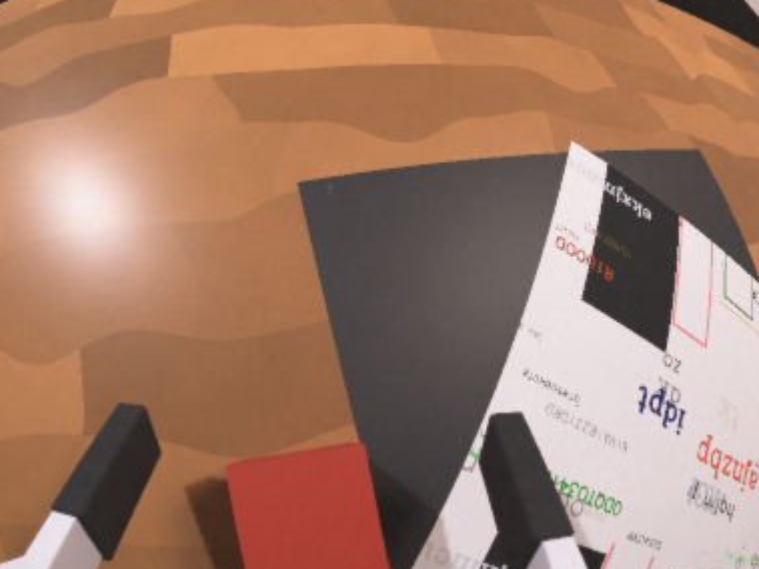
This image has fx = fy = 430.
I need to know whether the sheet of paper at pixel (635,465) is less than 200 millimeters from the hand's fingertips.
Yes.
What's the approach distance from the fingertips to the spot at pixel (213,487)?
It's 5 millimeters.
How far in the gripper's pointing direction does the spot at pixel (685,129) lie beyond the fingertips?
156 millimeters forward.
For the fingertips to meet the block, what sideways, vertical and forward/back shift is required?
0 millimeters to the left, 9 millimeters down and 18 millimeters back.
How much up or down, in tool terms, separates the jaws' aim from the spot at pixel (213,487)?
That's 28 millimeters down, gripper frame.
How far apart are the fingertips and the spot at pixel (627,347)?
Close to 133 millimeters.
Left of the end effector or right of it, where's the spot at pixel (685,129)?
Going by the photo, right.
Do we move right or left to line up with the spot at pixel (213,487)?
left
